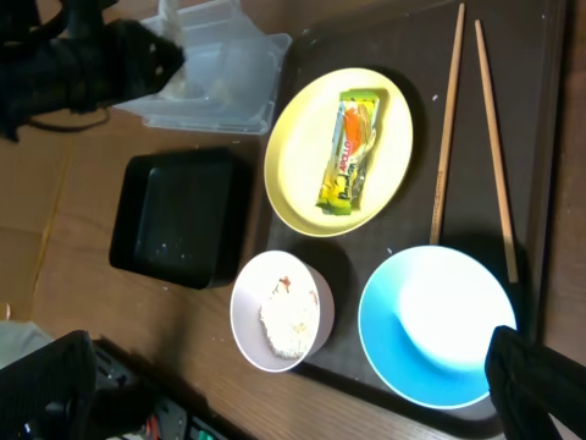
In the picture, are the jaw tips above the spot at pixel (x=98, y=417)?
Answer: Yes.
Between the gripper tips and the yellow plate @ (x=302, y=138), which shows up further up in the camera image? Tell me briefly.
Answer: In the camera image, the yellow plate @ (x=302, y=138) appears further up.
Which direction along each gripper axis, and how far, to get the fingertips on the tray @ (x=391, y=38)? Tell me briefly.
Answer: 11.3 centimeters right, 7.1 centimeters up and 39.2 centimeters forward.
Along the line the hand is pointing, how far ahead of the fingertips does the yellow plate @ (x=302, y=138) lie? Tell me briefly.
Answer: Roughly 39.9 centimeters.
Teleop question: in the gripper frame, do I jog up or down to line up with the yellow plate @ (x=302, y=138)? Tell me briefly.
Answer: It's down in the gripper's frame.
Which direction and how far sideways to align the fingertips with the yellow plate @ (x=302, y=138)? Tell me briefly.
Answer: 2.0 centimeters right or so.
